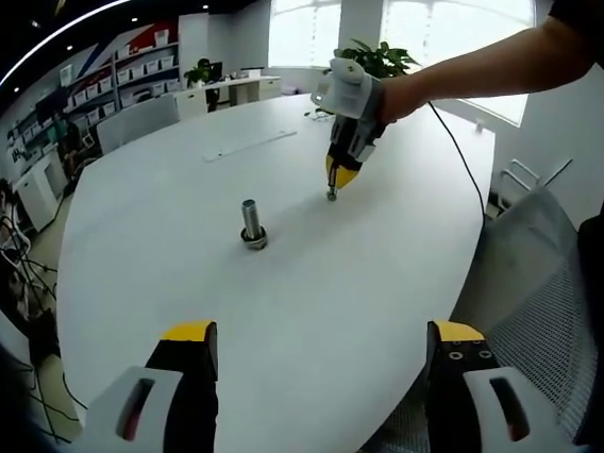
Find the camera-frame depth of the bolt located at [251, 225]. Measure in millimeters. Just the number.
276
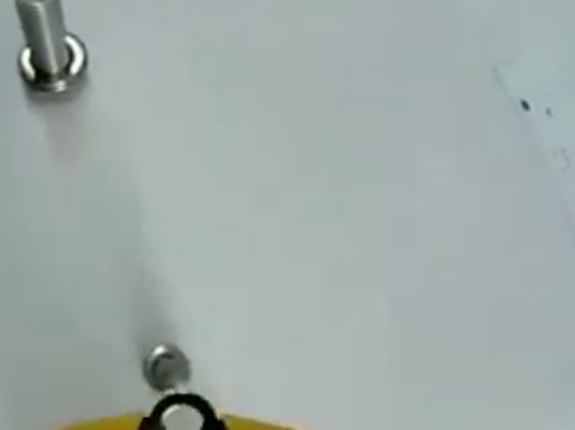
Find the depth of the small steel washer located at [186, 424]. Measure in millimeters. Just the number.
122
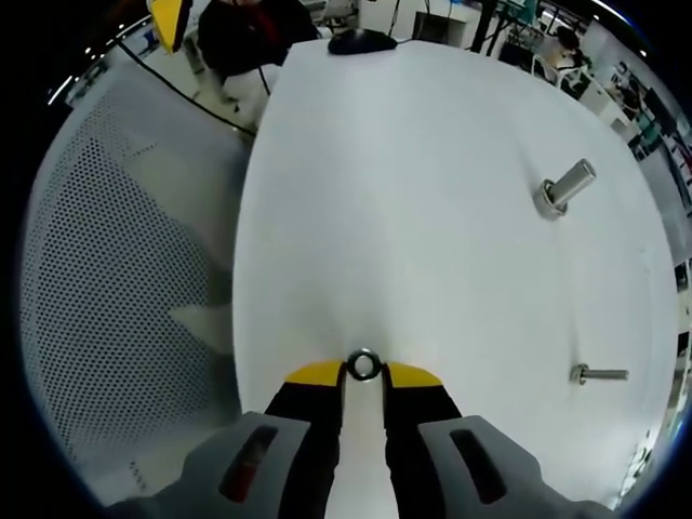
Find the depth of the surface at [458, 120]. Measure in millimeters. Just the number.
178
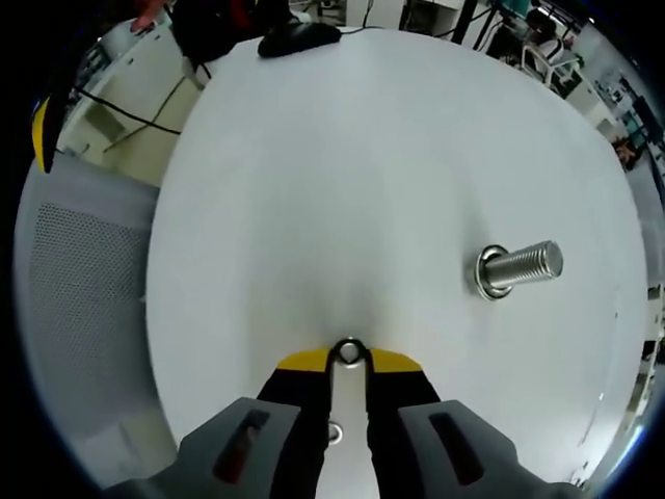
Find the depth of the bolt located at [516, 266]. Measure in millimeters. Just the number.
86
